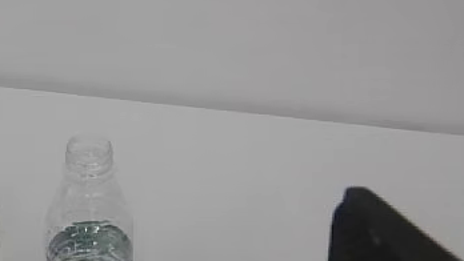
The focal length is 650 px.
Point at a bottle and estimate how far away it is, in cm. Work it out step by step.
Position in the image: (90, 221)
Edge pixels: (46, 246), (131, 246)
Apparent size = 131 - 46 = 85 px
Physical size ≈ 5.6 cm
Distance from the camera = focal length * physical size / apparent size = 650 * 5.6 / 85 = 42.8 cm
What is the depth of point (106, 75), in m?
0.76
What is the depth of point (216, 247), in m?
0.56
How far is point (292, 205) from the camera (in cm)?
61.1
